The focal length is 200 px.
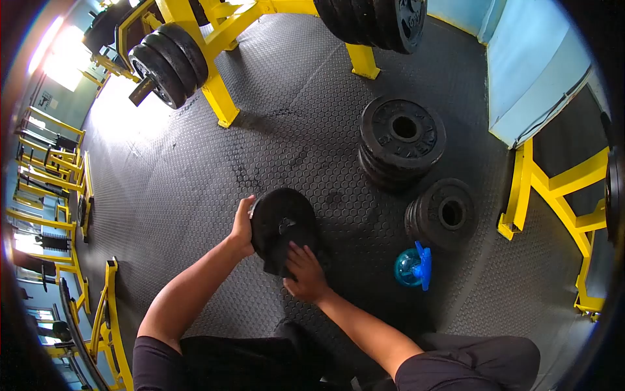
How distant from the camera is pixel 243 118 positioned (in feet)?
2.205

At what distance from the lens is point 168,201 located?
27.00 inches

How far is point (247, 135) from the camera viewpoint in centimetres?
65.1

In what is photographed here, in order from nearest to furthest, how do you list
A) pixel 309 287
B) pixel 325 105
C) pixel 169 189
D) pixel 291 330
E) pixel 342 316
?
1. pixel 342 316
2. pixel 309 287
3. pixel 291 330
4. pixel 325 105
5. pixel 169 189

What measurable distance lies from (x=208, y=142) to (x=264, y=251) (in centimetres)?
51.5

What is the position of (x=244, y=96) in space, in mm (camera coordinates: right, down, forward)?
(-277, -404, 690)

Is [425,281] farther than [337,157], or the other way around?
[337,157]

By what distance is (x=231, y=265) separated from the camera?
35.3 cm

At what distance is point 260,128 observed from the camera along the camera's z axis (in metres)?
0.645

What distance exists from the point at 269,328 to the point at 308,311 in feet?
0.492

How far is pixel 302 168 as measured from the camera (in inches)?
23.20

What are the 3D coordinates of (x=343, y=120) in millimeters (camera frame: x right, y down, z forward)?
(92, -243, 593)

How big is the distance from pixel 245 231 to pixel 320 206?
239mm

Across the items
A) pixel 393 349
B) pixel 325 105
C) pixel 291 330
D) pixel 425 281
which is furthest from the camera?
pixel 325 105

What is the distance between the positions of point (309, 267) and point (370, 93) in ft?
1.857

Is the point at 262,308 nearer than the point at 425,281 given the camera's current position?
No

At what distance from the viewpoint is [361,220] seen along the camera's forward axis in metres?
0.533

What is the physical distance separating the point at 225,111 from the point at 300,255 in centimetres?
54.9

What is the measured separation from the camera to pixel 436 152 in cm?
34.1

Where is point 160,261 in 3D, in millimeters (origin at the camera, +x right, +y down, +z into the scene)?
(-655, 270, 640)

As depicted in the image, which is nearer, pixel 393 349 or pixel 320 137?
pixel 393 349

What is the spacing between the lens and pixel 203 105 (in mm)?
732

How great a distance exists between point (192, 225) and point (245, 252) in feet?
1.308
